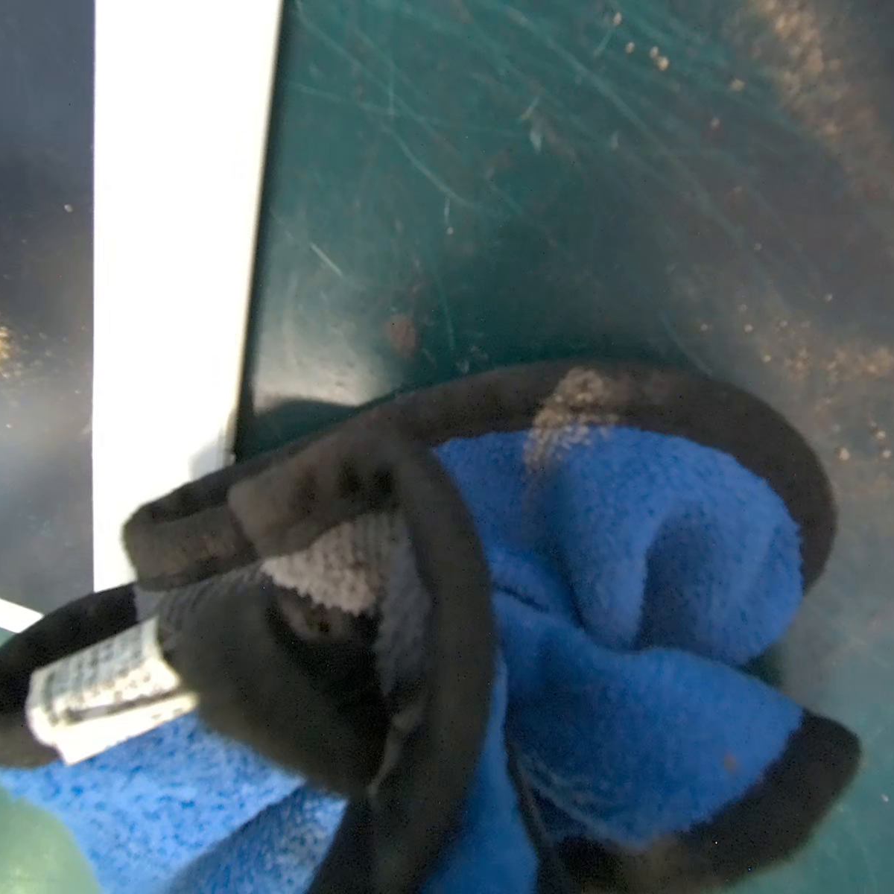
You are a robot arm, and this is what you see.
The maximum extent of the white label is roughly 0.02 meters.
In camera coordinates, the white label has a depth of 0.08 meters.
